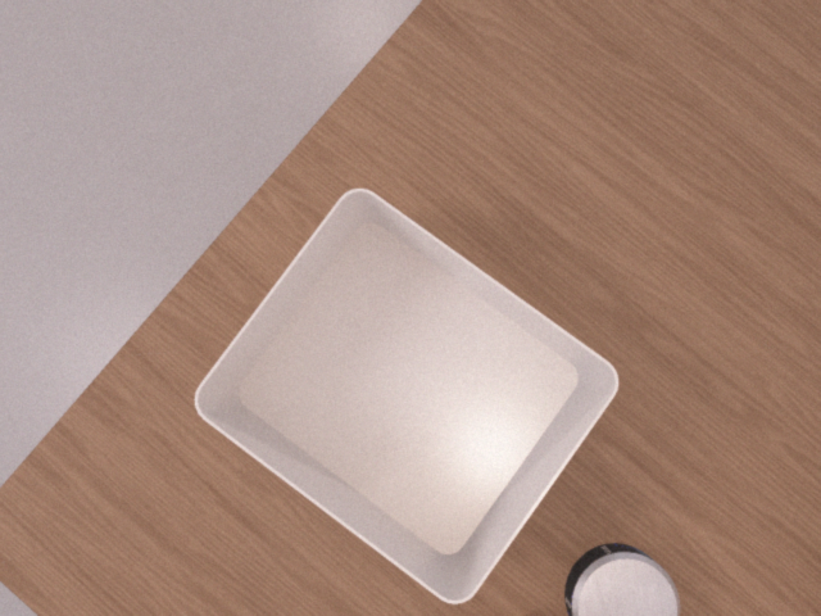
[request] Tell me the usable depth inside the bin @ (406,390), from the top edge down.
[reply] 10.5 centimetres.
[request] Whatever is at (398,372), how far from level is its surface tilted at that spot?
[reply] 0°.
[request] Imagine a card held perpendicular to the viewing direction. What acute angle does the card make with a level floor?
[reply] 5°.
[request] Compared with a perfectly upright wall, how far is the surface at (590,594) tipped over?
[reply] 90°.
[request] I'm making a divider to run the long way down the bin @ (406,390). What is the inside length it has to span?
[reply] 23.2 centimetres.
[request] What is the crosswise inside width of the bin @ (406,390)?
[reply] 19.4 centimetres.
